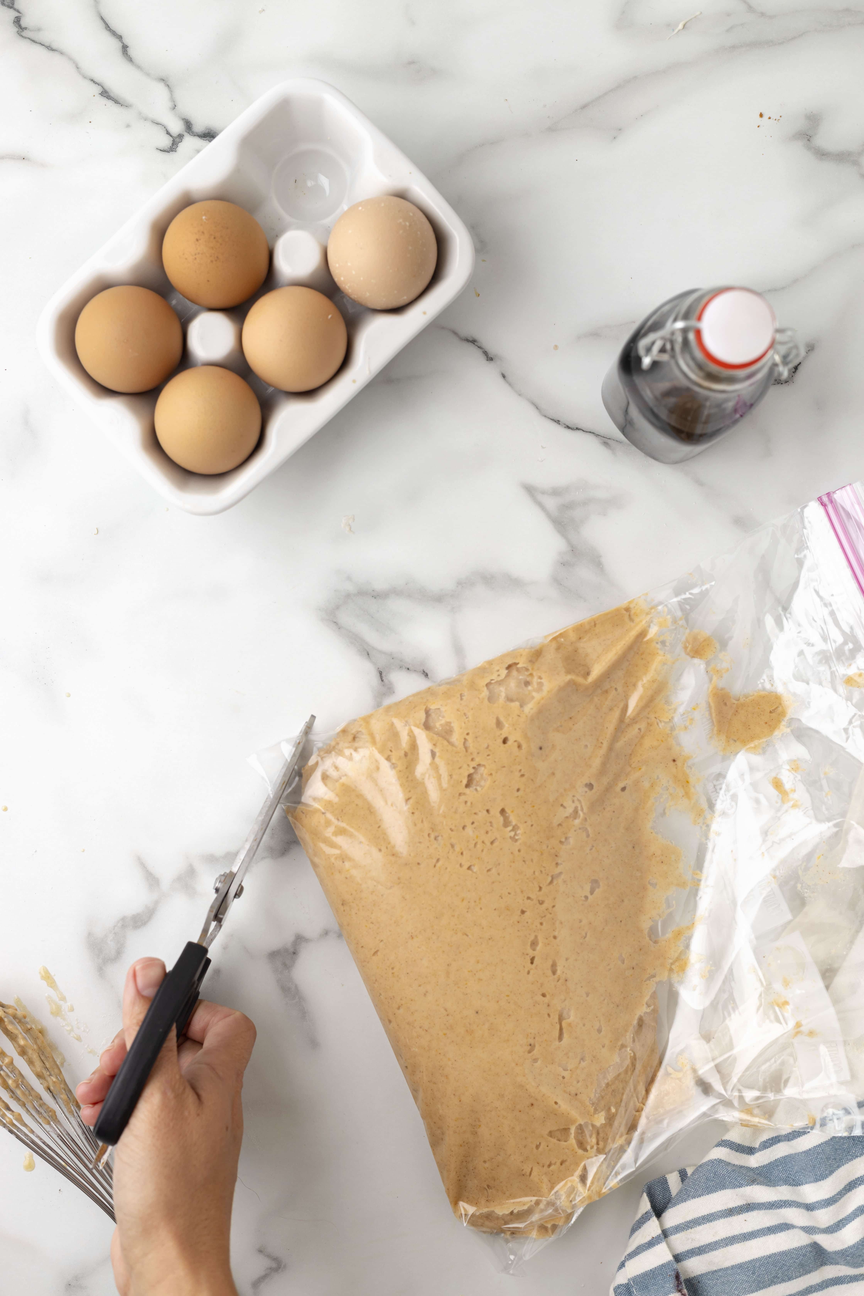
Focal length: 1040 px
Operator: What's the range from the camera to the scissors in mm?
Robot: 408
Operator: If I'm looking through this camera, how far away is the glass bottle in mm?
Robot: 382
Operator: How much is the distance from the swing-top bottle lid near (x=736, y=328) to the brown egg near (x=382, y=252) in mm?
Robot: 139
